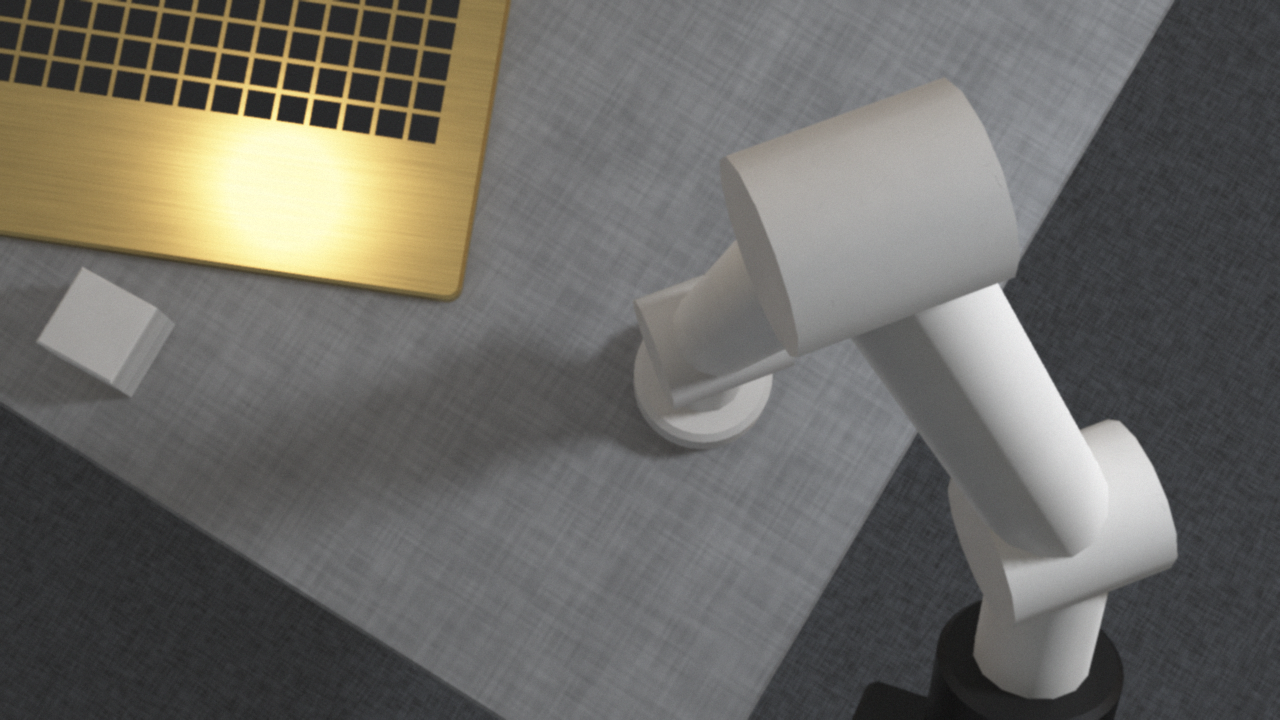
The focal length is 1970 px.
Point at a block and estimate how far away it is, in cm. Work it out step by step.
Pixel: (106, 332)
Edges: (59, 303), (153, 359)
Apparent size = sqrt((153 - 59)**2 + (359 - 303)**2) = 109 px
Real size ~ 6.0 cm
Distance = focal length * real size / apparent size = 1970 * 6.0 / 109 = 108.4 cm
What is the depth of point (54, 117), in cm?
112.1
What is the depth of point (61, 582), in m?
1.782
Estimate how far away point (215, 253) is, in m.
1.107
